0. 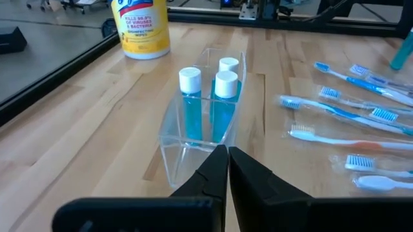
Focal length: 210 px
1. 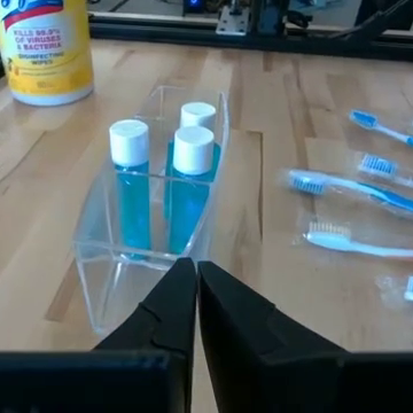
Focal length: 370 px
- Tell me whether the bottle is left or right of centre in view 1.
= left
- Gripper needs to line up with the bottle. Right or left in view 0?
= left
